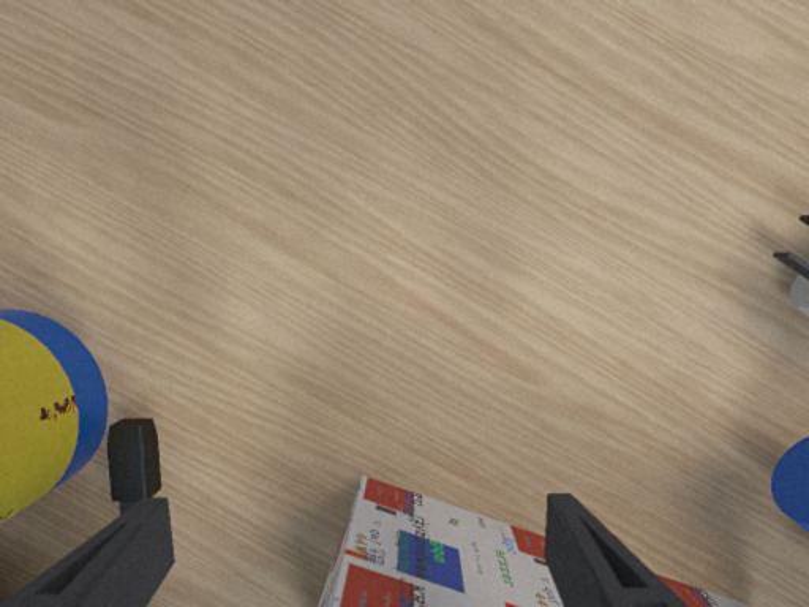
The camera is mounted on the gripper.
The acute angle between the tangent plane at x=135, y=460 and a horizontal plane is 2 degrees.
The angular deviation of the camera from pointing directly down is 6 degrees.
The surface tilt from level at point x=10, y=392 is 90 degrees.
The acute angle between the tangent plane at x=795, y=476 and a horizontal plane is 90 degrees.
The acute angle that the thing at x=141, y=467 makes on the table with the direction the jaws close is 89 degrees.
